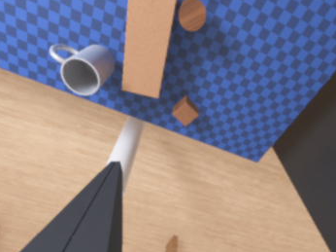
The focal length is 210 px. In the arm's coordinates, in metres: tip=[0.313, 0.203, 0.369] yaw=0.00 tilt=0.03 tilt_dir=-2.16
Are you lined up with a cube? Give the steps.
Cube: pixel (185, 111)
Spot straight below the gripper: (159, 57)
Gap right in the picture ≈ 0.050 m
Gap up in the picture ≈ -0.116 m
Picture right, in the arm's axes = (cos(yaw), sin(yaw)) = (cos(0.00), sin(0.00)) = (1.000, 0.000)
Picture up, in the arm's axes = (-sin(yaw), cos(yaw)) = (0.000, 1.000)
Move = gap right × picture right + gap up × picture up = 0.050 × (1.000, 0.000) + (-0.116) × (0.000, 1.000) = (0.050, -0.116) m
Target = tip + move = (0.313, 0.203) + (0.050, -0.116) = (0.363, 0.087) m
Distance to move = √(0.050² + (-0.116)²) = 0.126 m
Lined up (within 0.02 m)? 0.126 ≥ 0.02, so no
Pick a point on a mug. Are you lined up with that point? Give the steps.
Mug: pixel (82, 71)
Spot straight below the gripper: (159, 57)
Gap right in the picture ≈ -0.163 m
Gap up in the picture ≈ -0.033 m
Picture right, in the arm's axes = (cos(yaw), sin(yaw)) = (cos(0.00), sin(0.00)) = (1.000, 0.000)
Picture up, in the arm's axes = (-sin(yaw), cos(yaw)) = (0.000, 1.000)
Move = gap right × picture right + gap up × picture up = -0.163 × (1.000, 0.000) + (-0.033) × (0.000, 1.000) = (-0.163, -0.033) m
Target = tip + move = (0.313, 0.203) + (-0.163, -0.033) = (0.150, 0.170) m
Distance to move = √((-0.163)² + (-0.033)²) = 0.166 m
Lined up (within 0.02 m)? 0.166 ≥ 0.02, so no
